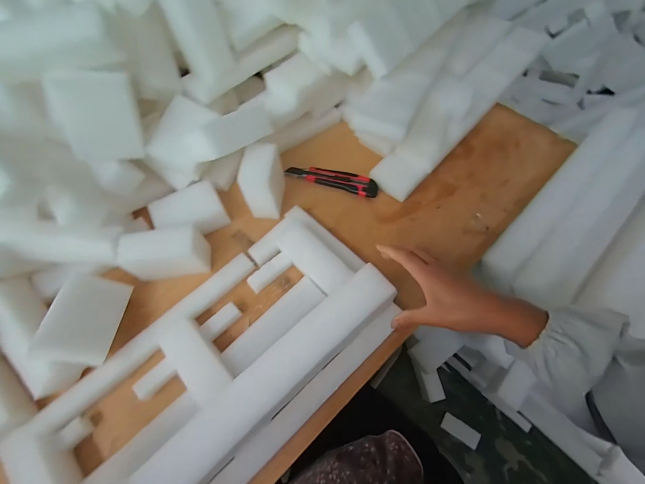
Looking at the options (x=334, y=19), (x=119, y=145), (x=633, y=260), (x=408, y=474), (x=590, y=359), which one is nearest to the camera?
(x=590, y=359)

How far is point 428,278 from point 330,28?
371mm

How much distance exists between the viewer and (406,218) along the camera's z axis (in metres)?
0.549

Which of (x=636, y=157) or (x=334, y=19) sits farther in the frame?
(x=636, y=157)

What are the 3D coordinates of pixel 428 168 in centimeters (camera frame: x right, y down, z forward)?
(19.2, -13.4, 54.8)

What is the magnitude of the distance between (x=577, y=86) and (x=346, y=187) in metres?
1.298

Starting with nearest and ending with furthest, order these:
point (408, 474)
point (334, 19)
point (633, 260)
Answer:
point (408, 474), point (334, 19), point (633, 260)

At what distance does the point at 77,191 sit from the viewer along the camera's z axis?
1.453 feet

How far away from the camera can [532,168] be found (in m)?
0.589

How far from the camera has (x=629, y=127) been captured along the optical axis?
56.7 cm

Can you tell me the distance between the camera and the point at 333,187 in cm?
57.8

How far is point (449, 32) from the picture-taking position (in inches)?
20.06

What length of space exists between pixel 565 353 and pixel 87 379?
1.885 ft

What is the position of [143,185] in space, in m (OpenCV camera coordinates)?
(-0.308, -0.098, 0.517)

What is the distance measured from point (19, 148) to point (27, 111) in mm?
53

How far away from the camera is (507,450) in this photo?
905 millimetres

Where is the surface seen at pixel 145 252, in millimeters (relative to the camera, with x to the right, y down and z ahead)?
(-286, 17, 485)

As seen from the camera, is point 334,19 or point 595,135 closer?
point 334,19

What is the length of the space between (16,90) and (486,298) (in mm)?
665

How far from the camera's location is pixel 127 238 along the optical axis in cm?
46.5

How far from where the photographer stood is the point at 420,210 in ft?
1.814

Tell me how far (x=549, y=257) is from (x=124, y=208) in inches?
28.75

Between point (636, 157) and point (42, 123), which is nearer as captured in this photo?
point (42, 123)
